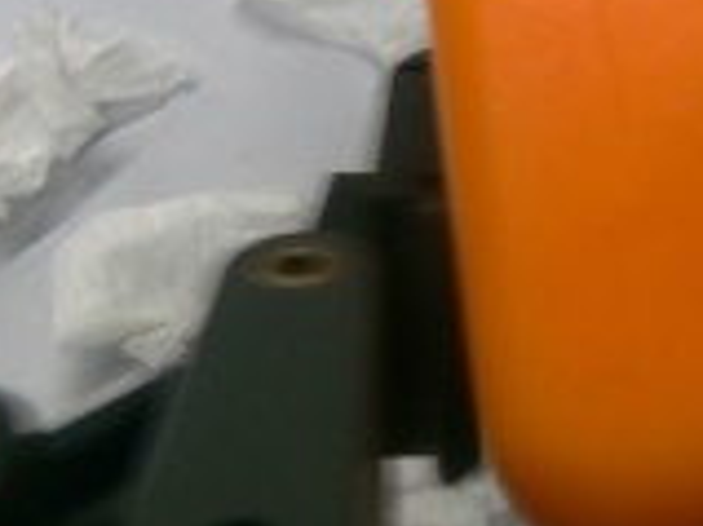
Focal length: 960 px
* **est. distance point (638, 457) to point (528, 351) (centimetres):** 1.1
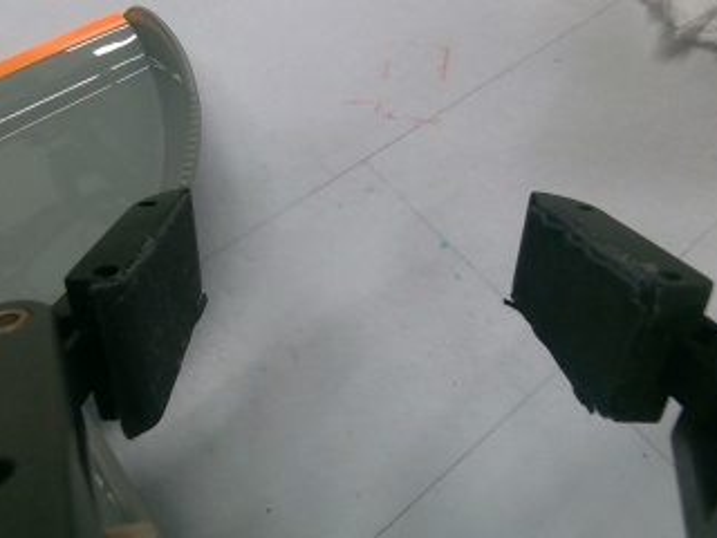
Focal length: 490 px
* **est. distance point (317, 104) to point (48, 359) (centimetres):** 14.7
